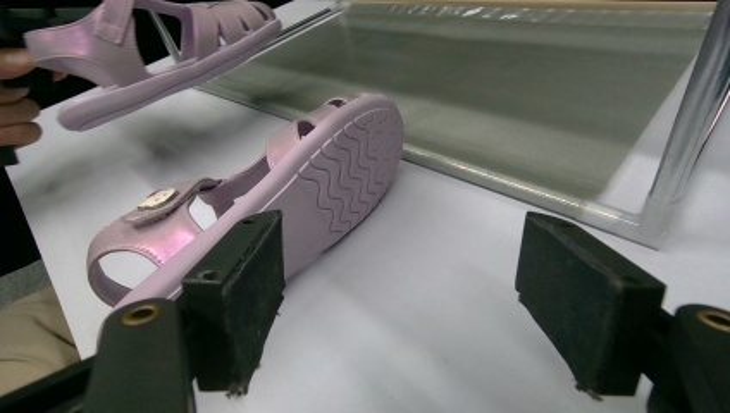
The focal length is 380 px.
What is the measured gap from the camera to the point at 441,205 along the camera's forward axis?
0.213m

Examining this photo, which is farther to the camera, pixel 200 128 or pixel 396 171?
pixel 200 128

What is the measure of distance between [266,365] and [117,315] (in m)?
0.112

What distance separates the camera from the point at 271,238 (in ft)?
0.297

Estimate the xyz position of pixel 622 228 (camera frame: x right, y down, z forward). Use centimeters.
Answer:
(11.9, 1.0, 17.1)

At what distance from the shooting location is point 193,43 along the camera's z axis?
0.289 m

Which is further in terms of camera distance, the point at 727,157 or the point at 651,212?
the point at 727,157

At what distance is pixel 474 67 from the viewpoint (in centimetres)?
32.5

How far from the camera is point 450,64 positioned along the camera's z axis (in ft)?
1.119

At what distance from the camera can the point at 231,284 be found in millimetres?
69

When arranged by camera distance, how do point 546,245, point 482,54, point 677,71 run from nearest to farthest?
point 546,245
point 677,71
point 482,54

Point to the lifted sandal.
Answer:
[157,42]

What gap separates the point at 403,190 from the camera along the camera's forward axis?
230mm

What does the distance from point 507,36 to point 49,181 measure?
0.457 m

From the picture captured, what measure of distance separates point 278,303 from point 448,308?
9.4cm

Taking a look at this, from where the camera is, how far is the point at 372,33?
17.63 inches

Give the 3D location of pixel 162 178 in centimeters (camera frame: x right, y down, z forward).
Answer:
(-16.6, -2.3, 30.6)

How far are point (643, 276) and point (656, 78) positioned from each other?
25.9cm
